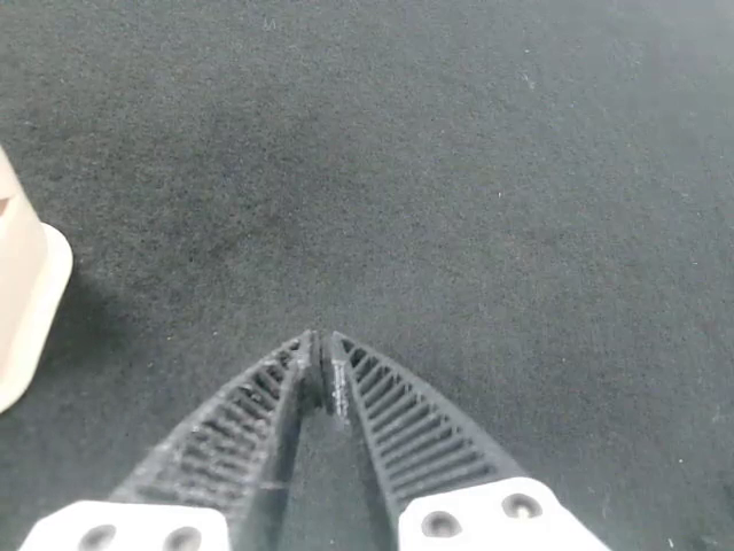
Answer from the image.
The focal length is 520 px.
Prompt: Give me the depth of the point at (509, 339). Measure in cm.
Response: Around 19.4 centimeters.

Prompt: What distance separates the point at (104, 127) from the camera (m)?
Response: About 0.196 meters from the camera.

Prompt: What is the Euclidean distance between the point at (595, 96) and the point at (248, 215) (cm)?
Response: Roughly 19.1 centimeters in a straight line.

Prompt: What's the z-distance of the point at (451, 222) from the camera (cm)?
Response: Roughly 21.2 centimeters from the viewpoint.

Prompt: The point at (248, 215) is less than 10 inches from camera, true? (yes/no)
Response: Yes.

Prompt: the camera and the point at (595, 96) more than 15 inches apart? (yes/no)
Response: No.

